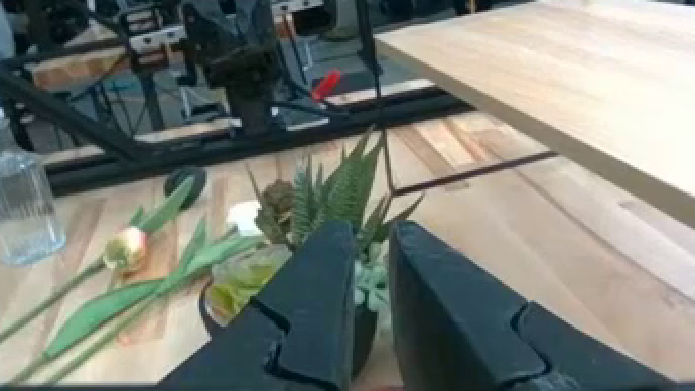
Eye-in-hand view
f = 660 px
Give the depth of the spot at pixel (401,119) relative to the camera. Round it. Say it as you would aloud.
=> Seventy-seven centimetres
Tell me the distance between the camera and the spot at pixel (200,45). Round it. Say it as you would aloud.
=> Fifty-four centimetres
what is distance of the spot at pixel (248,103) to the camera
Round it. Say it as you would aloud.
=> Seventy-three centimetres
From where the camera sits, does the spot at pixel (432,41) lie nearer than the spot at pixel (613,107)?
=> No
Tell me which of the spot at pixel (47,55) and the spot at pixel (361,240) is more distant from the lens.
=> The spot at pixel (47,55)
